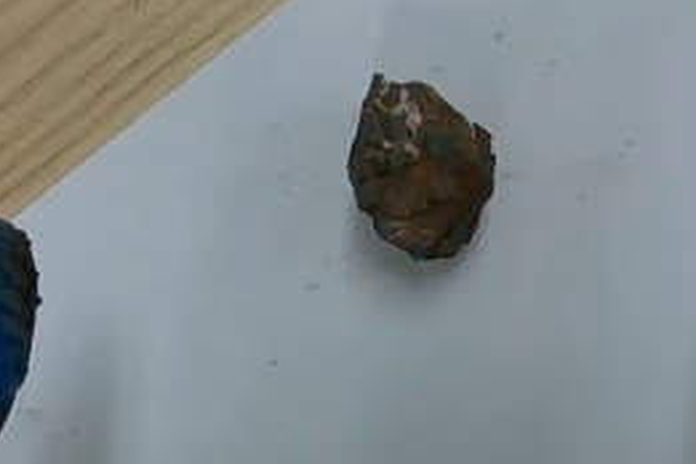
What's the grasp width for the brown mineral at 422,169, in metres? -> Around 0.021m
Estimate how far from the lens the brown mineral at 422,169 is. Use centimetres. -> Around 14.1cm
